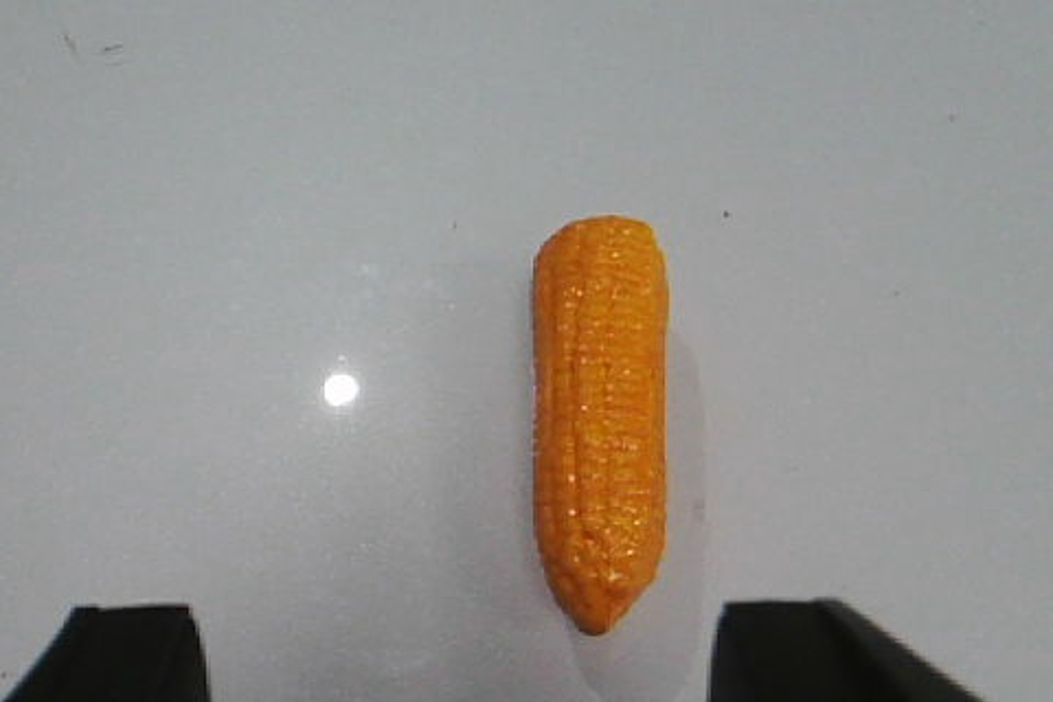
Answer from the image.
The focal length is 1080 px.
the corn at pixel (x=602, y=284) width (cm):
3.7
